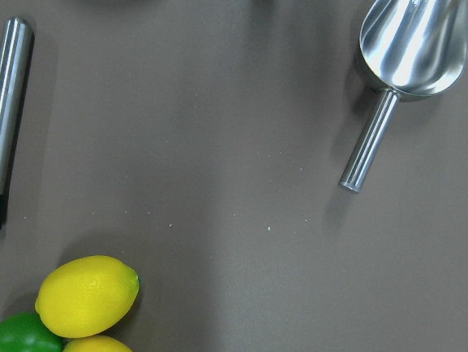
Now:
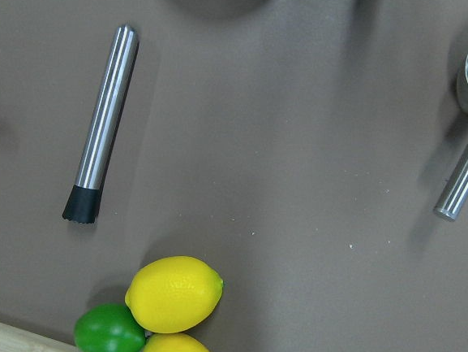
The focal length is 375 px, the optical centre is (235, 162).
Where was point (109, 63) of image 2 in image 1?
[0, 59]
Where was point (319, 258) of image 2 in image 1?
[239, 244]
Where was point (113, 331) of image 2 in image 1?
[26, 341]
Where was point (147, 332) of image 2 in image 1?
[63, 339]
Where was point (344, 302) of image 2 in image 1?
[267, 285]
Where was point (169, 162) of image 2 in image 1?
[77, 160]
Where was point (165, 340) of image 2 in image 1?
[82, 344]
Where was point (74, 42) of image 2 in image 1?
out of view
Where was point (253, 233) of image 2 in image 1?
[170, 225]
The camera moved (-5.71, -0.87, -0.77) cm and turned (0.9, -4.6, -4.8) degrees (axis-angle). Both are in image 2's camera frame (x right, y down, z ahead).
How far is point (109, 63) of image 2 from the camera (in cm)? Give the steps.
In image 1: (0, 59)
Lens distortion: small
Without the rotation = (0, 59) rotated by (-0.9, 4.6, 4.8) degrees = (49, 53)
Shift in x = 49 - 109 = -60 px
Pixels from centre = 49 - 235 = -186 px
Depth = (focal length * move right - pixels from centre * move ahead) / shift = (375 * (-5.71) - (-186) * (-0.77)) / (-60) = (-2141.25 - 143.22) / (-60) = -2284.47 / (-60) = 38.1 cm
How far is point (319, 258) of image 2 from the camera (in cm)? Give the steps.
In image 1: (239, 244)
Lens distortion: small
Without the rotation = (239, 244) rotated by (-0.9, 4.6, 4.8) degrees = (262, 252)
Shift in x = 262 - 319 = -57 px
Pixels from centre = 262 - 235 = 27 px
Depth = (focal length * move right - pixels from centre * move ahead) / shift = (375 * (-5.71) - 27 * (-0.77)) / (-57) = (-2141.25 - (-20.79)) / (-57) = -2120.46 / (-57) = 37.2 cm
